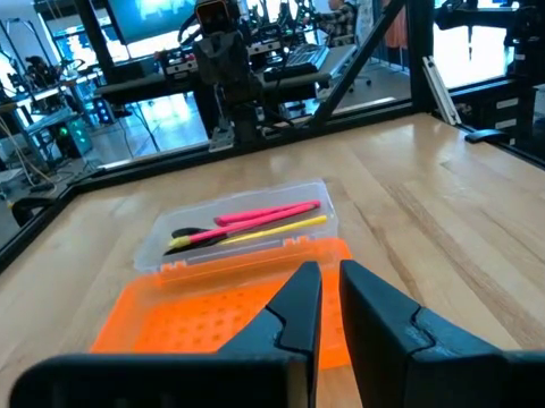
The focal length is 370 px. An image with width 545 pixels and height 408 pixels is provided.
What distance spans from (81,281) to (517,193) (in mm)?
538

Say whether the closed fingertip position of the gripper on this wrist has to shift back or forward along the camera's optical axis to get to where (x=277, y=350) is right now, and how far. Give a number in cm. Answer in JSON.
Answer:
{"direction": "back", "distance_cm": 5.1}

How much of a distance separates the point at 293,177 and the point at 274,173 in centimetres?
4.3

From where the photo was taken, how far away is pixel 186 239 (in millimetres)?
450

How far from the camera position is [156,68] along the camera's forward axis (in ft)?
4.080

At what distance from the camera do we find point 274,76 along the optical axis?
1.006 meters

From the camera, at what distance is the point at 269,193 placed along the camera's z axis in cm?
50.5

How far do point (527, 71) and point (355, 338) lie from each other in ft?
2.857

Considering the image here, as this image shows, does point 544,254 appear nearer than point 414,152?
Yes

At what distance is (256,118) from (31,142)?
400.3cm

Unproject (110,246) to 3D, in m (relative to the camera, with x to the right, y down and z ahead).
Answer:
(-0.230, 0.061, 0.535)

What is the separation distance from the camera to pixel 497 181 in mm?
446

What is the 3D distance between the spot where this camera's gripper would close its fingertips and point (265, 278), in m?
0.271

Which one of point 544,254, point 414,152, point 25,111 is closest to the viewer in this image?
point 544,254

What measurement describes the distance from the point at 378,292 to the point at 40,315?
458mm

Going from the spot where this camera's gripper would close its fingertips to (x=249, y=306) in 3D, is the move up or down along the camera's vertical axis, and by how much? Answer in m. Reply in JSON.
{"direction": "down", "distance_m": 0.076}

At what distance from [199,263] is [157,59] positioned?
105.0cm

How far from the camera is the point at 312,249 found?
35.9 centimetres

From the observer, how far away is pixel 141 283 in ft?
1.206

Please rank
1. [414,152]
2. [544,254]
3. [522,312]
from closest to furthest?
[522,312] < [544,254] < [414,152]

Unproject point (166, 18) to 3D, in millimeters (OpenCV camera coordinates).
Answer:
(-359, -632, 1272)

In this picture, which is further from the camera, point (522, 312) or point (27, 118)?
point (27, 118)

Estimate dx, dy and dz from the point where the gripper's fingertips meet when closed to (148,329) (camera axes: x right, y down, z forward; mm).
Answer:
(-132, 97, 241)

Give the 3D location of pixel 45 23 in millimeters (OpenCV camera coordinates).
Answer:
(-2489, -1996, 4178)

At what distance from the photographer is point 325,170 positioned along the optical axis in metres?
0.604

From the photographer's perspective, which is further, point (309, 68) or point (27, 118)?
point (27, 118)

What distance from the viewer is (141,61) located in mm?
1213
